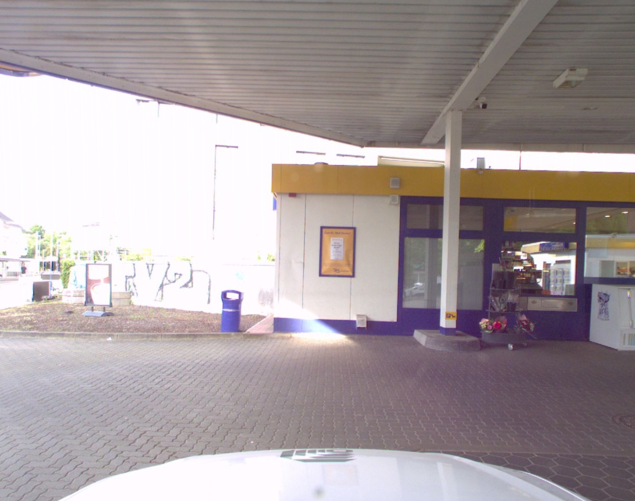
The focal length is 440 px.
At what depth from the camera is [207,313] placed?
50.5 ft

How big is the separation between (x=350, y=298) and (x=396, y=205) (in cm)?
217

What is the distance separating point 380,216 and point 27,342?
314 inches

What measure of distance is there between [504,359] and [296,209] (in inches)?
194

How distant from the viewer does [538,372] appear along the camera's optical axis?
21.3 feet

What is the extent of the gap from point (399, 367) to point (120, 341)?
5.88m

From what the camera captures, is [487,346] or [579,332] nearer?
[487,346]

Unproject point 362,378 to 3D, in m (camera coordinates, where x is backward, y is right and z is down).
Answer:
(-6.04, 0.62, 1.76)

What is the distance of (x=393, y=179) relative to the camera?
30.4 feet

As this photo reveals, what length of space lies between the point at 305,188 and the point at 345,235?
4.23 feet

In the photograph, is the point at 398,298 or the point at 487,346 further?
the point at 398,298

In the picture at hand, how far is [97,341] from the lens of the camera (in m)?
9.20

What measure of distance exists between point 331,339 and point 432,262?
107 inches

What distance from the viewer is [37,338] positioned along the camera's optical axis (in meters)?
9.61

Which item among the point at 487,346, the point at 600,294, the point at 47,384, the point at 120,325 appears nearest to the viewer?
the point at 47,384

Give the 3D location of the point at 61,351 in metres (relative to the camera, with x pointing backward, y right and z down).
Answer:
(-8.28, -4.90, 1.91)

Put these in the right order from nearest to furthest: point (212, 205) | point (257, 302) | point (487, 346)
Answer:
point (487, 346), point (257, 302), point (212, 205)

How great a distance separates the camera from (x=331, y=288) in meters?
9.35

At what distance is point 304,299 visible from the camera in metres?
9.33

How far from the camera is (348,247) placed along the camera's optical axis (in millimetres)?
9378

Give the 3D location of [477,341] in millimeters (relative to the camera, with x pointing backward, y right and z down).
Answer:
(-7934, 2873, 1634)

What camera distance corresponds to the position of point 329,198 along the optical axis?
948 centimetres
